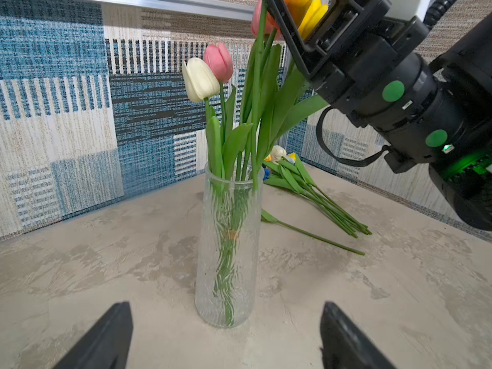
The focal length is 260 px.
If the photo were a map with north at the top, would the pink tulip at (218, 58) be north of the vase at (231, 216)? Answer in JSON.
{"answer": "yes"}

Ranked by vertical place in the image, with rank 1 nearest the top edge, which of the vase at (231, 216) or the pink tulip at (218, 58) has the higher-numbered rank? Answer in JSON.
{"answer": "the vase"}

